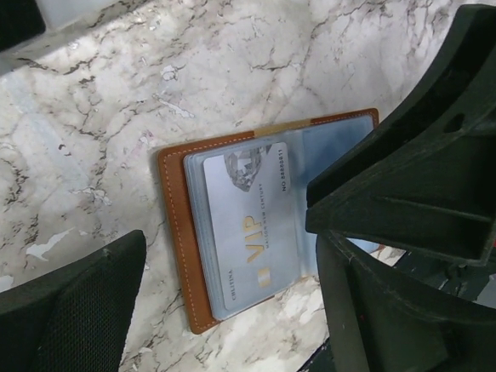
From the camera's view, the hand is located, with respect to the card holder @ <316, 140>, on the left.
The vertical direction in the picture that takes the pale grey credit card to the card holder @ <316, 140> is up.
